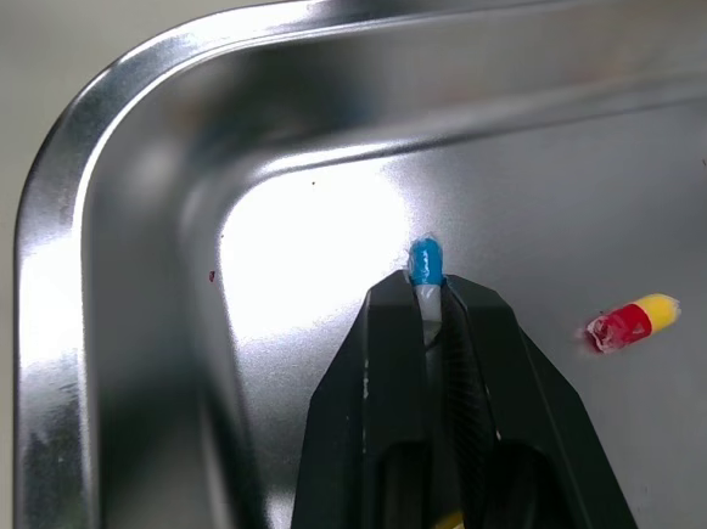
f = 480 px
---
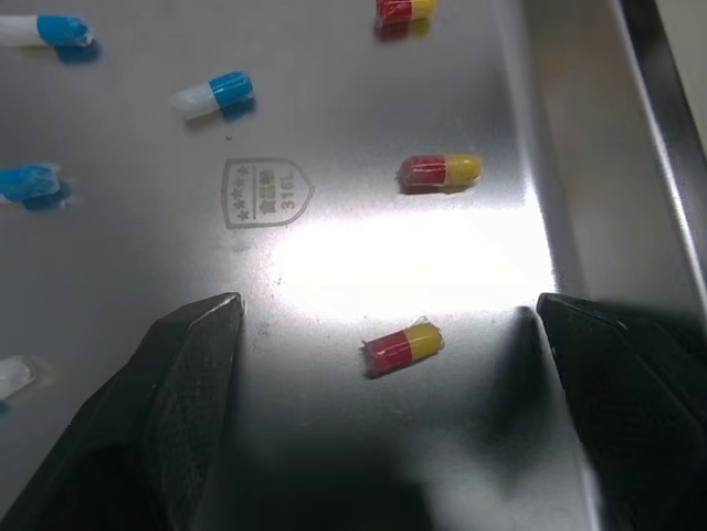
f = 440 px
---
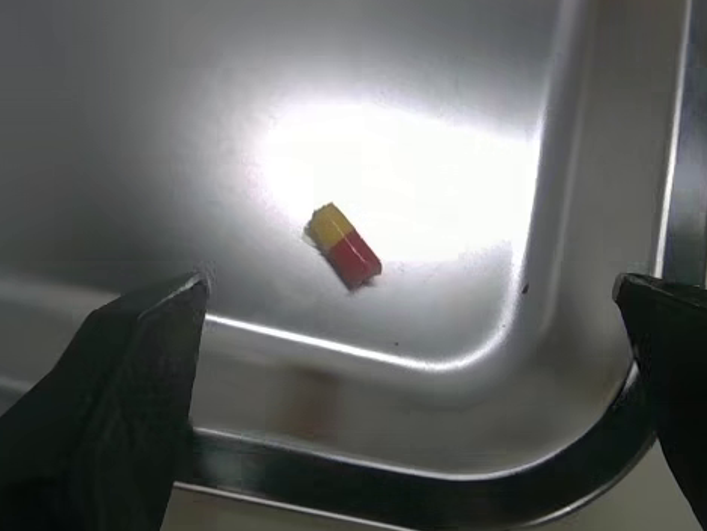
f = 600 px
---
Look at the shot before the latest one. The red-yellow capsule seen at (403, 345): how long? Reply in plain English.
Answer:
19 mm or so.
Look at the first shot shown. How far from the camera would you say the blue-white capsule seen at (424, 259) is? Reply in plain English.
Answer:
I'd say 103 mm.
